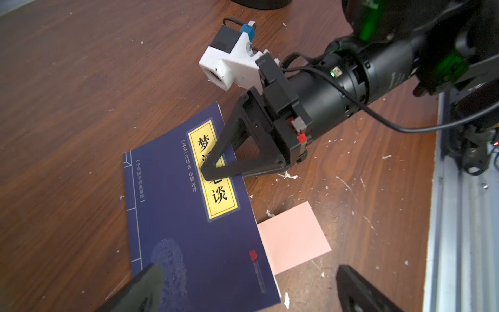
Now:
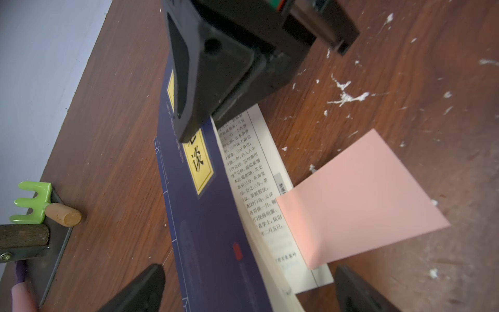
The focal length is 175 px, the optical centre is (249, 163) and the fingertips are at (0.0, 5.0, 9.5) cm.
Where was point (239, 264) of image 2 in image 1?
[253, 263]
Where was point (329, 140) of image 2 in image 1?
[278, 197]
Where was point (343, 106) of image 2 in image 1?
[286, 179]
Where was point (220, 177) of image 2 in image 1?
[245, 212]
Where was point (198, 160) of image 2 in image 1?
[221, 195]
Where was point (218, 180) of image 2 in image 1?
[241, 213]
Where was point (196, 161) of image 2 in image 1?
[218, 196]
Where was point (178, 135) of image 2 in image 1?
[203, 173]
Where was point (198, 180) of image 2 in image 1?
[214, 208]
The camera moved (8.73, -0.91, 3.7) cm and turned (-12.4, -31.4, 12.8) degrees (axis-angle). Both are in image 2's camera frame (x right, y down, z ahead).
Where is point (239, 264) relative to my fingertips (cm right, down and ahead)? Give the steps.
Match in image 1: (253, 263)
Lens distortion: small
With the camera's turn undone = (253, 263) rotated by (12.4, 31.4, -12.8) degrees = (377, 217)
Shift in x = 377 - 239 = 138 px
Pixels from centre = 377 - 249 = 128 px
Depth = (focal length · move right - pixels from centre · move ahead) / shift = (175 · 8.73 - 128 · 3.7) / 138 = (1527.75 - 473.6) / 138 = 1054.15 / 138 = 7.6 cm
Right of the camera ≈ -0.4 cm
Down from the camera ≈ 4.2 cm
Offset = (right, down, depth) - fingertips = (-0.4, 4.2, 7.6) - (0.0, 5.0, 9.5) = (-0.4, -0.8, -1.9) cm
Between the fingers? maybe
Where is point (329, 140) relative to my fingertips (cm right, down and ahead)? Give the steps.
Match in image 1: (278, 197)
Lens distortion: small
With the camera's turn undone = (278, 197) rotated by (12.4, 31.4, -12.8) degrees = (403, 140)
Shift in x = 403 - 329 = 74 px
Pixels from centre = 403 - 249 = 154 px
Depth = (focal length · move right - pixels from centre · move ahead) / shift = (175 · 8.73 - 154 · 3.7) / 74 = (1527.75 - 569.8) / 74 = 957.95 / 74 = 12.9 cm
Right of the camera = (x - centre x) · depth / focal length = (329 - 249) · 12.9 / 175 = 5.9 cm
Down from the camera = (y - centre y) · depth / focal length = (140 - 163) · 12.9 / 175 = -1.7 cm
Offset = (right, down, depth) - fingertips = (5.9, -1.7, 12.9) - (0.0, 5.0, 9.5) = (5.9, -6.7, 3.4) cm
Between the fingers? no
